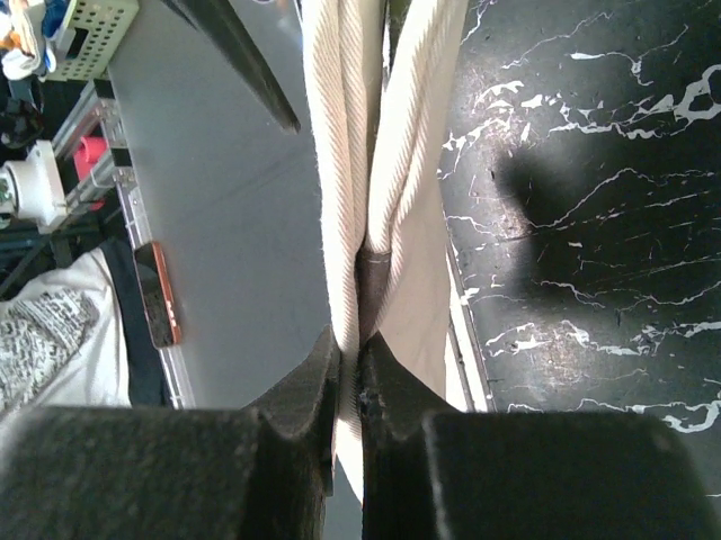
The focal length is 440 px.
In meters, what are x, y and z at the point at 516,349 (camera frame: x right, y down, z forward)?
(0.117, 0.056, 0.333)

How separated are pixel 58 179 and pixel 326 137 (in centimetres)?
98.0

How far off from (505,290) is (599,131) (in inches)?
4.89

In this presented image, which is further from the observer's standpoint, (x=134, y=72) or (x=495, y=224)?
(x=134, y=72)

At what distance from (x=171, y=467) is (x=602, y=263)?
0.307m

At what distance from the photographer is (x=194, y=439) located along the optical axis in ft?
0.104

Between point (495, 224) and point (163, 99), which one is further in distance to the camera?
point (163, 99)

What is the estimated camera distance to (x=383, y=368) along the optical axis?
3.96 inches

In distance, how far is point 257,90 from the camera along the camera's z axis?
10.6 centimetres

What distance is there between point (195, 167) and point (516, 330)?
454 millimetres

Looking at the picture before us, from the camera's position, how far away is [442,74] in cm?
9.1

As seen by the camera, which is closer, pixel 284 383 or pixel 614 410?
pixel 284 383

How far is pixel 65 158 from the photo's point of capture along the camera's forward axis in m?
0.845

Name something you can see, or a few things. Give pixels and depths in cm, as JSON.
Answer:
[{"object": "cream fabric", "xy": [349, 168], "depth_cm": 9.6}]

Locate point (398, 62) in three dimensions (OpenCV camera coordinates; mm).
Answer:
(7, -40, 83)

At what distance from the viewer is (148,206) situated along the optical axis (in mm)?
689

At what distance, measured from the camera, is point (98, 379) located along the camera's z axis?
86.4 cm

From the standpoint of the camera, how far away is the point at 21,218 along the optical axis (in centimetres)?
86.4
